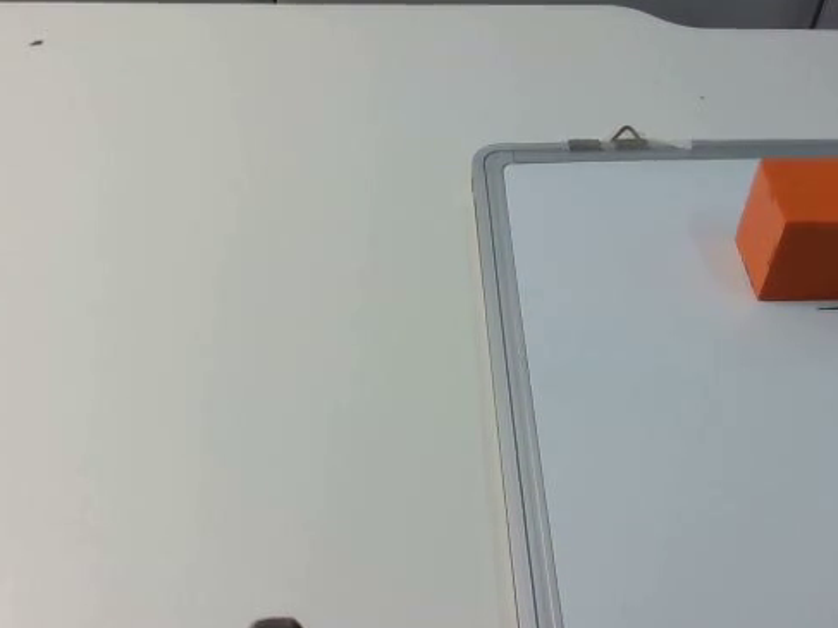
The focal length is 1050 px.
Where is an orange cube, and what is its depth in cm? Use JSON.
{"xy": [816, 221], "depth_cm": 49.3}
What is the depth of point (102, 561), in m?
0.44
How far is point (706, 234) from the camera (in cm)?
56.9
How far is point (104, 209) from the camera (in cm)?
60.2
